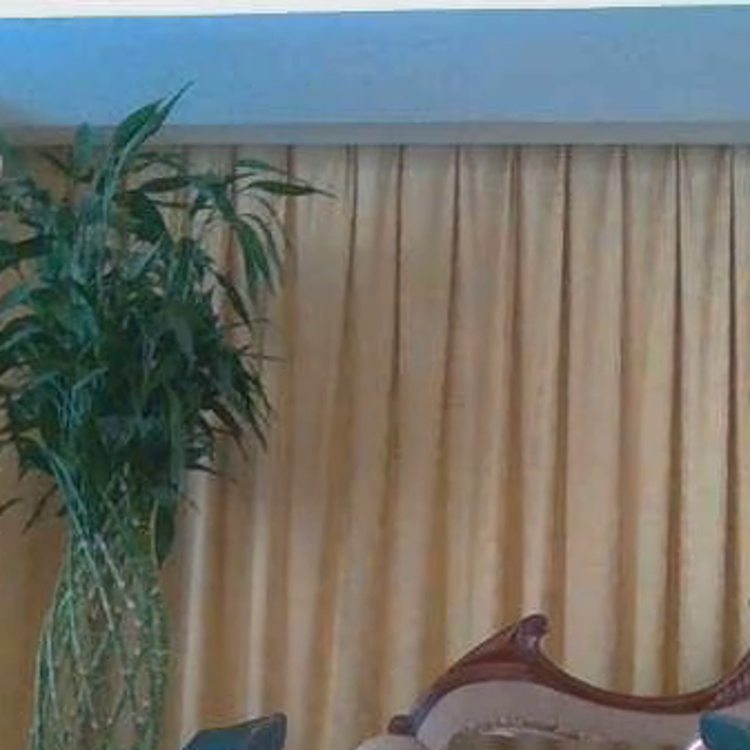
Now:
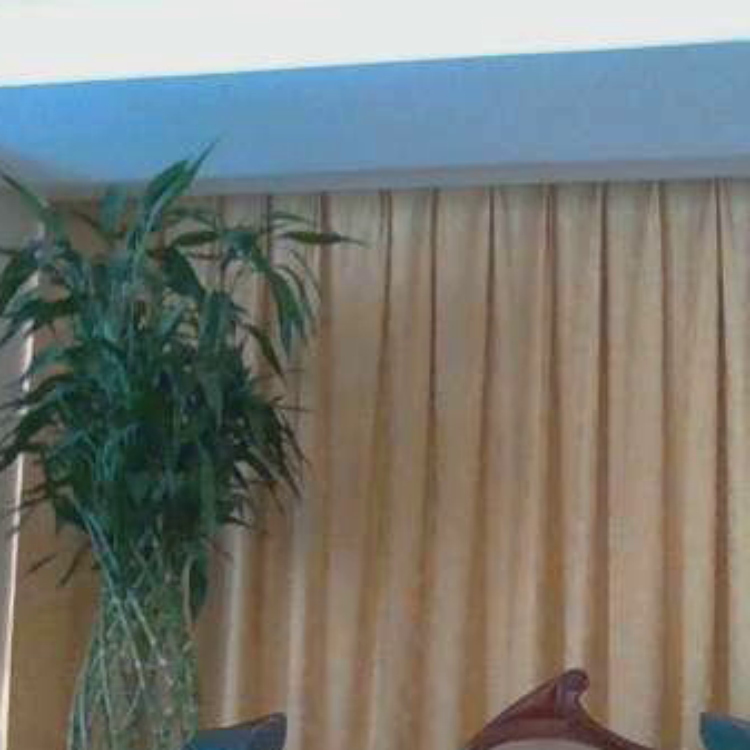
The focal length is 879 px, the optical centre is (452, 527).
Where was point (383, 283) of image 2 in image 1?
[349, 238]
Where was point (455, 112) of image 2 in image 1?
[426, 66]
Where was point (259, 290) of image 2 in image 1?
[226, 239]
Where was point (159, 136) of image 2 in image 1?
[126, 79]
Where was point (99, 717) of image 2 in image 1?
[66, 658]
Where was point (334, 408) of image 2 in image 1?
[299, 361]
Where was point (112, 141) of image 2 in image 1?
[77, 82]
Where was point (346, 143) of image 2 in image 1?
[315, 94]
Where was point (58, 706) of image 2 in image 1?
[18, 655]
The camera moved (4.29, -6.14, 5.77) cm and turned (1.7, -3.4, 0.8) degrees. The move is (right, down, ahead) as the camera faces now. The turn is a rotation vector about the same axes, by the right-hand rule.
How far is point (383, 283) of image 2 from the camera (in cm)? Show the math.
In image 1: (349, 238)
Lens distortion: small
Corrected for the turn = (349, 238) rotated by (-1.7, 3.4, -0.8) degrees = (398, 269)
Shift in x = 398 - 383 = 15 px
Pixels from centre = 398 - 452 = -54 px
Depth = (focal length · move right - pixels from centre · move ahead) / shift = (879 · 4.29 - (-54) · 5.77) / 15 = (3770.91 - (-311.58)) / 15 = 4082.49 / 15 = 272.2 cm
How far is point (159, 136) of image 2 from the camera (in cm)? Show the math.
In image 1: (126, 79)
Lens distortion: small
Corrected for the turn = (126, 79) rotated by (-1.7, 3.4, -0.8) degrees = (182, 124)
Shift in x = 182 - 159 = 23 px
Pixels from centre = 182 - 452 = -270 px
Depth = (focal length · move right - pixels from centre · move ahead) / shift = (879 · 4.29 - (-270) · 5.77) / 23 = (3770.91 - (-1557.9)) / 23 = 5328.81 / 23 = 231.7 cm
